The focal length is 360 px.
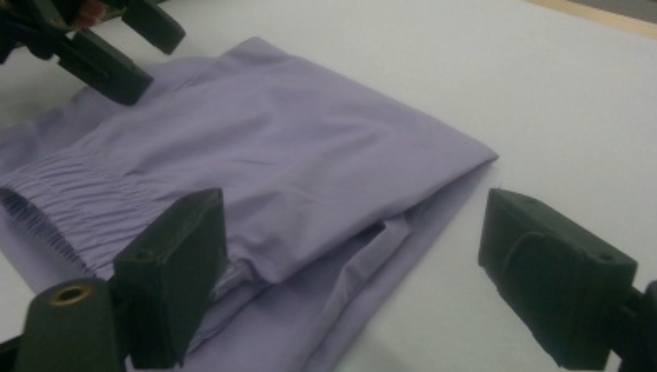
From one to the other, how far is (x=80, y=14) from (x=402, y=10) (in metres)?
0.276

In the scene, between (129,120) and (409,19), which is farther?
(409,19)

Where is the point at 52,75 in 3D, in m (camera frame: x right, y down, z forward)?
(-0.217, -0.087, 0.278)

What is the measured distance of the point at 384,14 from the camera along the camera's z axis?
35.6 cm

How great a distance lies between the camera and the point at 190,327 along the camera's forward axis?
0.257ft

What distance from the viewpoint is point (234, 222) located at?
15.9cm

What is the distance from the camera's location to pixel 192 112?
23.0 cm

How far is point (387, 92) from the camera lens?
0.864 ft

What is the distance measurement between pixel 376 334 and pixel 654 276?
131mm

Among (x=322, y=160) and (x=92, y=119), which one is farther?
(x=92, y=119)

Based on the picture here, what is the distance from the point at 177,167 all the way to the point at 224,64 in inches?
4.23

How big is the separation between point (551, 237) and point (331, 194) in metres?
0.110

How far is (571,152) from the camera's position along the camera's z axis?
22.2cm

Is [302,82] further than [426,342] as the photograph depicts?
Yes

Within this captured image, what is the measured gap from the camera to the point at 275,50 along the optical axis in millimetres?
278

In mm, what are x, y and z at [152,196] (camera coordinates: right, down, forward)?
(-87, 5, 178)

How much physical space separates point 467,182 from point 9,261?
23.5cm

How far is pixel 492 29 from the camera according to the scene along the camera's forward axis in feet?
1.095

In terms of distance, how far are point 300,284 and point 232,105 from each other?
5.14 inches

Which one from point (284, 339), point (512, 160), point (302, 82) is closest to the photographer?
point (284, 339)

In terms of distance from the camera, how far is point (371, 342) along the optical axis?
0.478 feet

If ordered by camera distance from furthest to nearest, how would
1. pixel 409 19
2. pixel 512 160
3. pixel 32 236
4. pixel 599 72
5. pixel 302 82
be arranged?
pixel 409 19
pixel 599 72
pixel 302 82
pixel 512 160
pixel 32 236

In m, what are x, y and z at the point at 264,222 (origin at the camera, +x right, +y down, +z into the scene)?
(-0.028, 0.016, 0.156)
